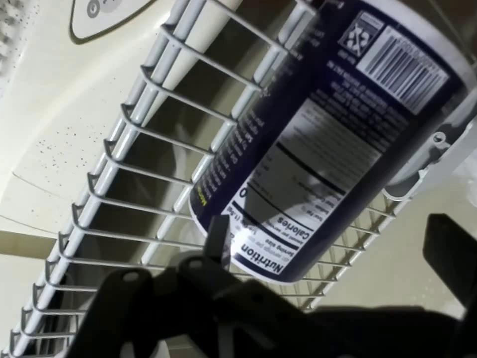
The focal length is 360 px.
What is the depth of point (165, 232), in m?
0.251
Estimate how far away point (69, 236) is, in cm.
22.4
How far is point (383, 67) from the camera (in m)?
0.148
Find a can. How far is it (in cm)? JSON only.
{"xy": [372, 78], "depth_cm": 14.9}
